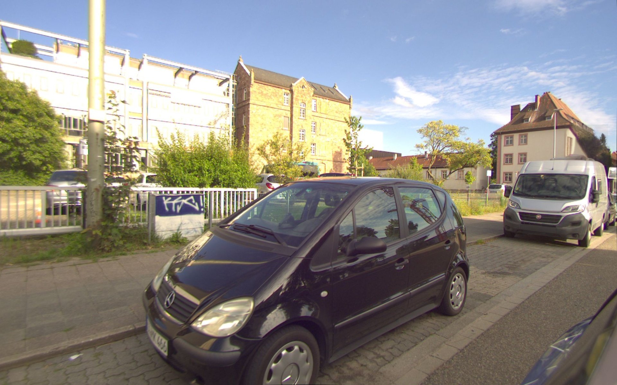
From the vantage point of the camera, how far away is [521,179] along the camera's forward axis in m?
10.2

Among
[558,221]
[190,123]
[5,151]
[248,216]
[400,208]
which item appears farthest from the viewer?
[190,123]

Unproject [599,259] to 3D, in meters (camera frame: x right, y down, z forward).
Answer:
(6.41, 1.49, 6.93)

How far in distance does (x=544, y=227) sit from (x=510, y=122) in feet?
202

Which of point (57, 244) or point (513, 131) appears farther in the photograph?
point (513, 131)

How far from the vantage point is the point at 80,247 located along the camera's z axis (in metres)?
5.86

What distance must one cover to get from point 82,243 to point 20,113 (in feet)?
94.9

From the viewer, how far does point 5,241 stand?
606cm

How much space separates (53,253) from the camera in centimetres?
582

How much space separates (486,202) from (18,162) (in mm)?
38687

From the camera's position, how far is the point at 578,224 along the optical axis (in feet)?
27.8

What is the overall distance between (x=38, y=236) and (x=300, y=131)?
5047 cm

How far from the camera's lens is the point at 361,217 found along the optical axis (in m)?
4.36

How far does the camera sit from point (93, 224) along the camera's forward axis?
5881 mm

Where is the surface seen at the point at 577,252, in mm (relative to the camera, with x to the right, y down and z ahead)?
(6665, 1493, 7780)

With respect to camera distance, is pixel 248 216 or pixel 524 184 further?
pixel 524 184

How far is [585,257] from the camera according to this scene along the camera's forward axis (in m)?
7.21

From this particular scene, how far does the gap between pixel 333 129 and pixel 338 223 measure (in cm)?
5786

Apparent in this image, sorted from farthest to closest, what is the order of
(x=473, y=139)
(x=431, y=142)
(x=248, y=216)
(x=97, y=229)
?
(x=473, y=139) > (x=431, y=142) > (x=97, y=229) > (x=248, y=216)

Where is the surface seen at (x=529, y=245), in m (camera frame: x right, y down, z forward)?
(5.98, 1.47, 8.49)

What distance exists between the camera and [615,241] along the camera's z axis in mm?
9653

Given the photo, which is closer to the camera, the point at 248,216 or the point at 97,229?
the point at 248,216

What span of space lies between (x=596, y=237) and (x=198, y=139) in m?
13.1
